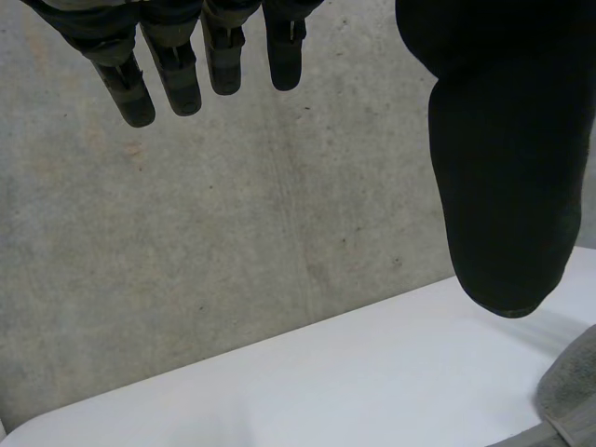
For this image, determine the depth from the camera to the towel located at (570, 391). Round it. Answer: 38 cm.
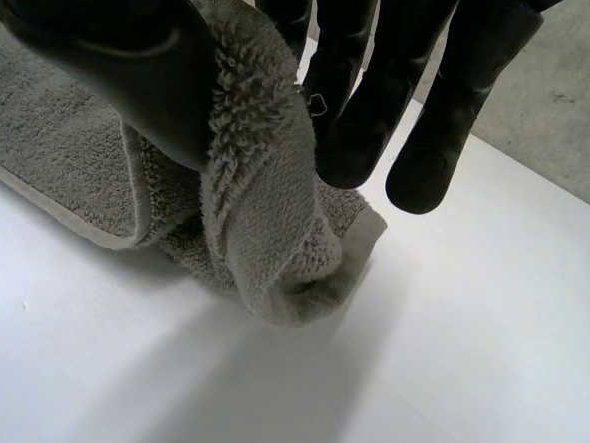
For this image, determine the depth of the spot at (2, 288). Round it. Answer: 17 cm.
